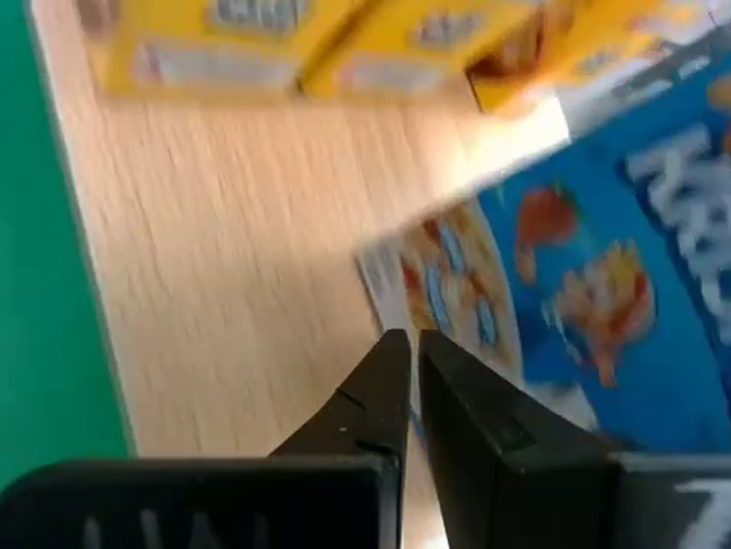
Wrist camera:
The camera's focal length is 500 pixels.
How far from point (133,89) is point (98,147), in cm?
1.6 cm.
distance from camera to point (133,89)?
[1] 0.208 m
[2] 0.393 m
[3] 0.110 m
3
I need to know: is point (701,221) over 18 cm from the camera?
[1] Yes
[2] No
2
